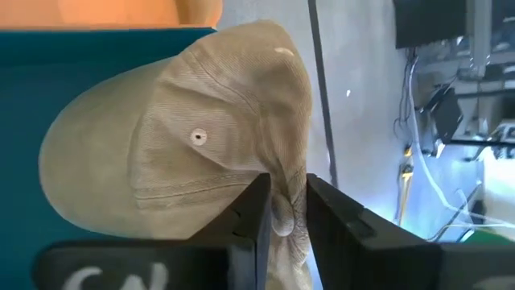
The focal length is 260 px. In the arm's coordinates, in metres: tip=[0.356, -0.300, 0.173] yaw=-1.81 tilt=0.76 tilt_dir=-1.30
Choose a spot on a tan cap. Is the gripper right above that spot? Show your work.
Tan cap: pixel (178, 138)
Spot straight below the gripper: (282, 189)
Error right in the picture ≈ -0.031 m
Error up in the picture ≈ 0.021 m
Picture right, in the arm's axes = (cos(yaw), sin(yaw)) = (cos(-1.81), sin(-1.81)) = (-0.237, -0.972)
Picture up, in the arm's axes = (-sin(yaw), cos(yaw)) = (0.972, -0.237)
Move = error right × picture right + error up × picture up = -0.031 × (-0.237, -0.972) + 0.021 × (0.972, -0.237) = (0.028, 0.025) m
Target = tip + move = (0.356, -0.300) + (0.028, 0.025) = (0.384, -0.275) m
Distance to move = √(0.028² + 0.025²) = 0.038 m
Lined up (within 0.02 m)? 0.038 ≥ 0.02, so no
